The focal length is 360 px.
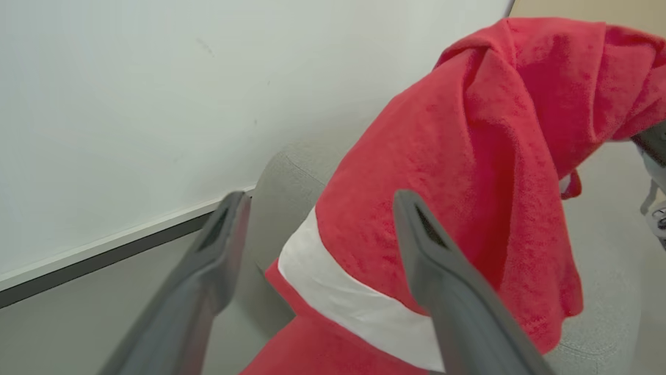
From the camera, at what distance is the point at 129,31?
1.748 ft

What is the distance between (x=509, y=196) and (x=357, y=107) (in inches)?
37.75

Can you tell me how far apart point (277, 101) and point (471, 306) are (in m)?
0.821

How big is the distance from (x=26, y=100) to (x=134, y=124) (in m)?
0.163

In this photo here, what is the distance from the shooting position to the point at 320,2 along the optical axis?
78.4 centimetres

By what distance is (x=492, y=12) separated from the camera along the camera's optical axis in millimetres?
1425

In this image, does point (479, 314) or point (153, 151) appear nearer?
point (479, 314)

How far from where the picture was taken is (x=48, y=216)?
1.902 feet

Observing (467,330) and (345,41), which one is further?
(345,41)

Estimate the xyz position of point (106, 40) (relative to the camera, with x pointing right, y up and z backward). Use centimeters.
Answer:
(-34.7, 22.6, -51.5)

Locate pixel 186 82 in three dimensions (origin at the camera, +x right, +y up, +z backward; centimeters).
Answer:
(-27.3, 19.6, -64.8)

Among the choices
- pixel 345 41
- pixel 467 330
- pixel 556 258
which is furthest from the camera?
pixel 345 41

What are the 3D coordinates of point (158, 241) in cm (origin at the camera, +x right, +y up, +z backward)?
(-38.5, -12.0, -77.3)

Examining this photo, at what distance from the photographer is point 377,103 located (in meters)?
1.162

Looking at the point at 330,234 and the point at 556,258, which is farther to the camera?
the point at 330,234

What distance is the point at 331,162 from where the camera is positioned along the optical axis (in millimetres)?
578

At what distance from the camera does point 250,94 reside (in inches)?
30.38

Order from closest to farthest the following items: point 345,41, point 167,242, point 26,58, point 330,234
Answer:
point 330,234 < point 26,58 < point 167,242 < point 345,41

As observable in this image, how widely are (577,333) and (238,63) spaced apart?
68.7cm

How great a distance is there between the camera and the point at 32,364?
1.778 ft

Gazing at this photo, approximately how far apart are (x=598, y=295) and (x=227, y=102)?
687 mm

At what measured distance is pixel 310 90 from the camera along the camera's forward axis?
90.7cm

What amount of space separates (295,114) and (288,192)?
397 mm
